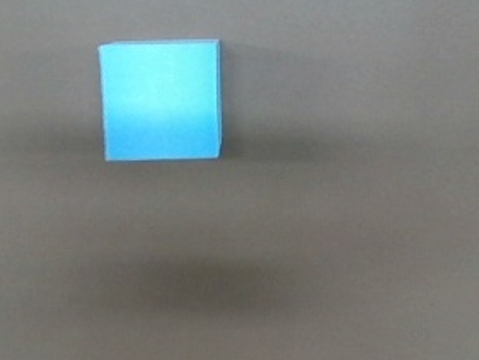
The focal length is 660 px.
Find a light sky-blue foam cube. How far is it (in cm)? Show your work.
Pixel: (162, 86)
Edge pixels: (159, 42), (162, 160)
Apparent span = sqrt((162 - 159)**2 + (160 - 42)**2) = 118 px
Actual span ~ 6.1 cm
Distance = focal length * actual span / apparent span = 660 * 6.1 / 118 = 34.1 cm
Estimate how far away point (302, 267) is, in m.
0.428
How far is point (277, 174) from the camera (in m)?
0.413
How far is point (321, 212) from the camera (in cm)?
41.8
